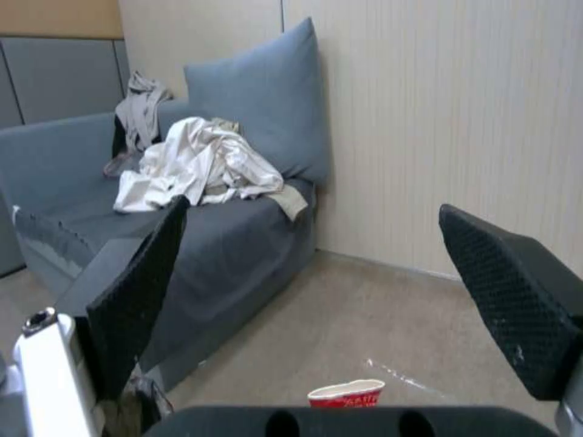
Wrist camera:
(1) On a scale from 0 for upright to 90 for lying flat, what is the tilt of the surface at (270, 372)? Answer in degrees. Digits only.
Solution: 90
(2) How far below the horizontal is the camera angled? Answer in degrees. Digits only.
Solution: 19
